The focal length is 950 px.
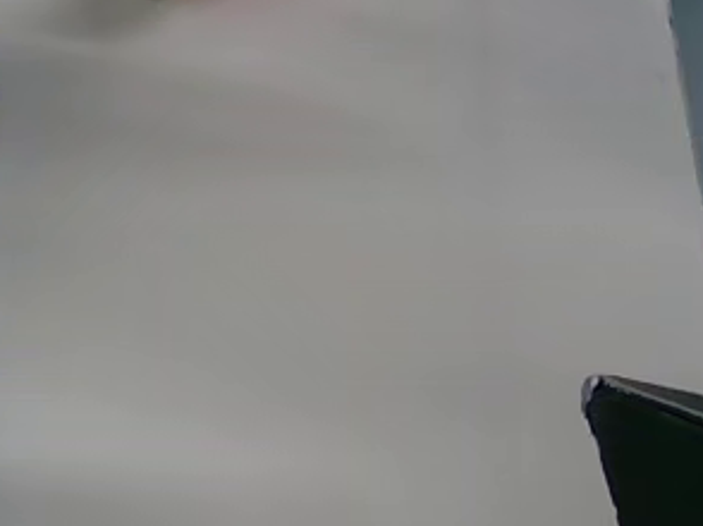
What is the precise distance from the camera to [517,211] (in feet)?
0.882

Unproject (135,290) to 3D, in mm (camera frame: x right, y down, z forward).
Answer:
(-56, 7, 243)

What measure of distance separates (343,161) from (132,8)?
0.094m

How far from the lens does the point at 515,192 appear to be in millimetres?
273

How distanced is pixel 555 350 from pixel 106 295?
4.48 inches

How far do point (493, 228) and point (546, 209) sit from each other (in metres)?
0.017

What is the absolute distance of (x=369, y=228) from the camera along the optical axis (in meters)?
0.261

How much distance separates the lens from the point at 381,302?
0.246 m

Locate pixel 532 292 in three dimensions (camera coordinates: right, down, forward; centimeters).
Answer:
(4.5, 0.8, 25.2)

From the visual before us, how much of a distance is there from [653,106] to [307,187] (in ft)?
0.351

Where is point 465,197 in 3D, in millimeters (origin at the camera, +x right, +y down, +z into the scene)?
(30, -17, 271)

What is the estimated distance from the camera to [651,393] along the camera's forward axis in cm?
9.6

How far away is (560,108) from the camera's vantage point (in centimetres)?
29.6

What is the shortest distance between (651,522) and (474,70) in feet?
0.739

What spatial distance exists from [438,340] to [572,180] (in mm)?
69

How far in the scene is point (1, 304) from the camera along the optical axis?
23.7cm

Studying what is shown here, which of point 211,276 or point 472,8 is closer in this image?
point 211,276

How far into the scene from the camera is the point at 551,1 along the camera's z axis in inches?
12.84

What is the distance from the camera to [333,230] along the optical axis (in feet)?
0.852
